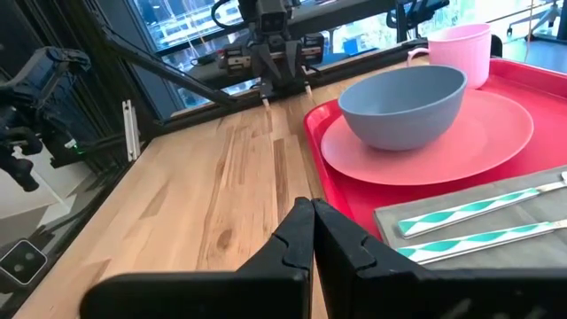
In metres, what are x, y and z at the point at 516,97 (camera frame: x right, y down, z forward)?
(0.325, -0.092, 0.407)

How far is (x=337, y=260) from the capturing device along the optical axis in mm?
71

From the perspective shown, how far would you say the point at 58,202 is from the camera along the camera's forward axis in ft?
9.297

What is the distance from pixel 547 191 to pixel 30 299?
0.560 metres

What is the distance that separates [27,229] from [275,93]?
3035 millimetres

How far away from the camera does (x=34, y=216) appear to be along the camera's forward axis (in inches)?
107.29

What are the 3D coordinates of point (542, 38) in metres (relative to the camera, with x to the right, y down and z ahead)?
(2.606, -1.261, 2.929)

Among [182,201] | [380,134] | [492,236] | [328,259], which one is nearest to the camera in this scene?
[328,259]

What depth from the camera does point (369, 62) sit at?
2.362ft

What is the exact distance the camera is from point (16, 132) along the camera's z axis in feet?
1.972

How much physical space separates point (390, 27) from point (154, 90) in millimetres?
2663

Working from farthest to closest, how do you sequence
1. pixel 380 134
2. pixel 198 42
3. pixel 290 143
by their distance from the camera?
pixel 198 42 → pixel 290 143 → pixel 380 134

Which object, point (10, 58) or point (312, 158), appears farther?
point (10, 58)

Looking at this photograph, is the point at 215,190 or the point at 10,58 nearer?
the point at 215,190

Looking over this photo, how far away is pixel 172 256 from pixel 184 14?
340.2cm

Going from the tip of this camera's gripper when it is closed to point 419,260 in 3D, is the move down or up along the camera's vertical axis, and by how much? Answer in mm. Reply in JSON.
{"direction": "down", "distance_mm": 59}

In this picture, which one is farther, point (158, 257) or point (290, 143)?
point (290, 143)

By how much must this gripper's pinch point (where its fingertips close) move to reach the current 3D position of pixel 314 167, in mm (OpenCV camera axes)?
(27, -9, 301)

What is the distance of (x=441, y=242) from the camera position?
231 mm

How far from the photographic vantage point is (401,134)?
31.7 centimetres

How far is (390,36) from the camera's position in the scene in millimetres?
2857

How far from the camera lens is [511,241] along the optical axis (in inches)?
8.57

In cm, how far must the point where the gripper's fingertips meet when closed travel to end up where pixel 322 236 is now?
2.4

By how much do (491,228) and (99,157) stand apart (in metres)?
0.869

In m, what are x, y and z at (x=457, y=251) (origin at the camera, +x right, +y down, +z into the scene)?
(0.131, 0.070, 0.221)

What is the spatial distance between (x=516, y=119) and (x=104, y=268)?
52.5 cm

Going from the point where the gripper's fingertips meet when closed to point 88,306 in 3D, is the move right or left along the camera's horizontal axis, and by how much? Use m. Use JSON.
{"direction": "left", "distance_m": 0.036}
